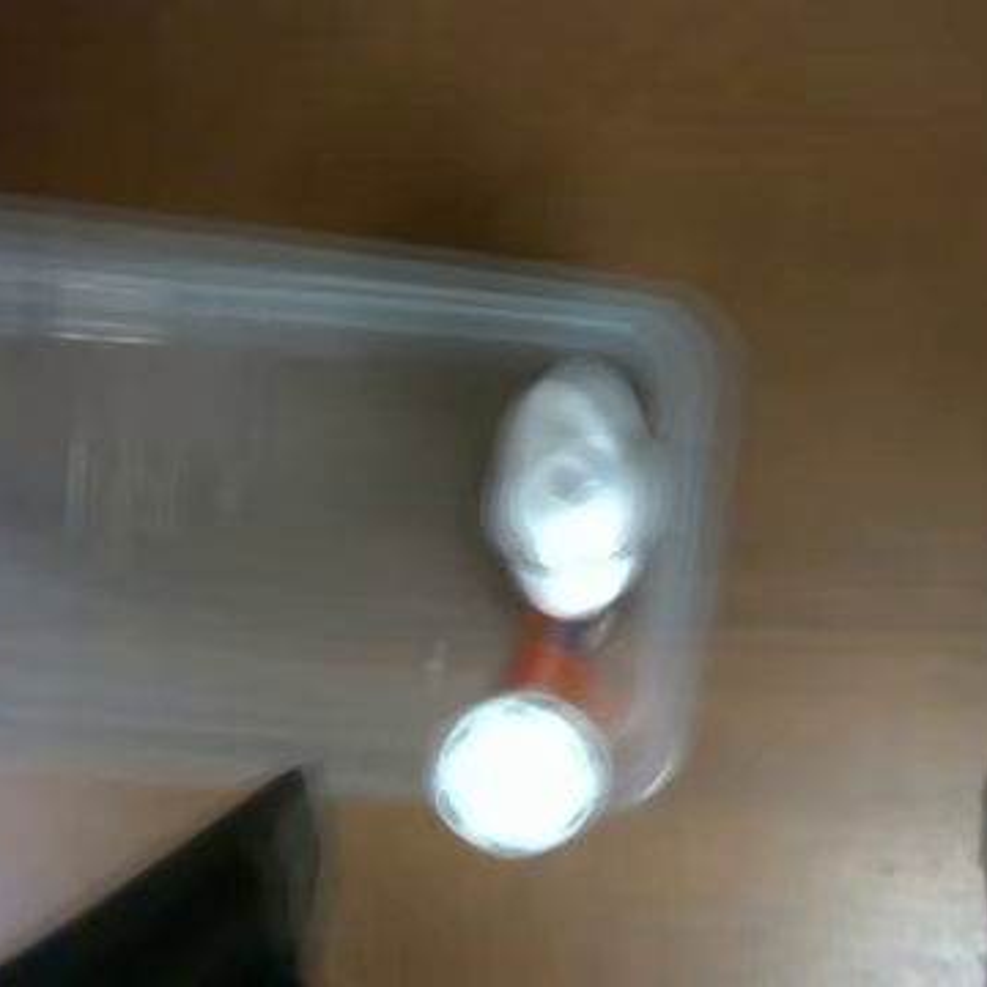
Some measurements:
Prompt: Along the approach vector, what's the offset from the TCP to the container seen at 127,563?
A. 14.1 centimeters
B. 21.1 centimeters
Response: B.

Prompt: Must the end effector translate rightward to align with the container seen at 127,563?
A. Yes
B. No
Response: B.

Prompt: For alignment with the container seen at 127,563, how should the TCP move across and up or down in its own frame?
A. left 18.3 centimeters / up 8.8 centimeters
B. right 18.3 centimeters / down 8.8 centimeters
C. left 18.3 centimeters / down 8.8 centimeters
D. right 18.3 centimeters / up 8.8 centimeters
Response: C.

